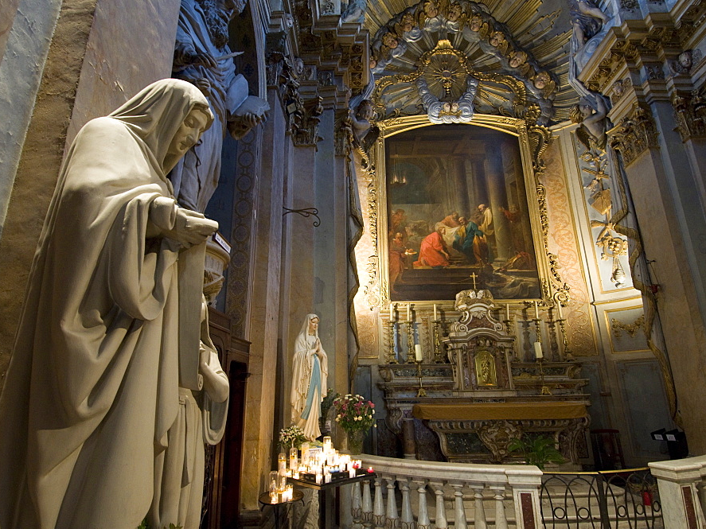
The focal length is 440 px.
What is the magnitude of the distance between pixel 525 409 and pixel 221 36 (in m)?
7.51

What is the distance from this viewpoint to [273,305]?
208 inches

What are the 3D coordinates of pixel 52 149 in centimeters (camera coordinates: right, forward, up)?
(-114, 169, 43)

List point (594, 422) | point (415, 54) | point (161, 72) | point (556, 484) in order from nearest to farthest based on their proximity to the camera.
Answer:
point (161, 72) → point (556, 484) → point (594, 422) → point (415, 54)

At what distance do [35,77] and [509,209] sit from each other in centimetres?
1112

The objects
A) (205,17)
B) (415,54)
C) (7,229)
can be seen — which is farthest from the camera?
(415,54)

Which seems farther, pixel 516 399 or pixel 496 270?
pixel 496 270

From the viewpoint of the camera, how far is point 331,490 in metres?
5.02

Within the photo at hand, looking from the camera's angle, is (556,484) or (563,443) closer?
(556,484)

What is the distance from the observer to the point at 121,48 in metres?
2.06

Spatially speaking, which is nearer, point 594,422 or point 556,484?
point 556,484

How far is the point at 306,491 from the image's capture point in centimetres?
492

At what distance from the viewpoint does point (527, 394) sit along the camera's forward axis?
8861 mm

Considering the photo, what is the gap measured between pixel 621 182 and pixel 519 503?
6944mm

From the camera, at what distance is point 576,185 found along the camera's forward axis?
11353mm

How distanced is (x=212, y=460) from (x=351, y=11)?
7814 mm

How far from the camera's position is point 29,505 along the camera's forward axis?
1.10 metres

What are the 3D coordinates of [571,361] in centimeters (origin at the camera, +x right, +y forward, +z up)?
(482, 963, -214)

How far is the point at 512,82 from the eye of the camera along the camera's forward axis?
12.2 metres

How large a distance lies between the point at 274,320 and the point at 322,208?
2432 millimetres

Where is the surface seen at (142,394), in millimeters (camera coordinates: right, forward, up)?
(-562, 1192, -350)

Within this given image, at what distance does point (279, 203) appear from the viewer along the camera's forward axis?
5697mm

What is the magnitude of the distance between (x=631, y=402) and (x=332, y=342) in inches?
288
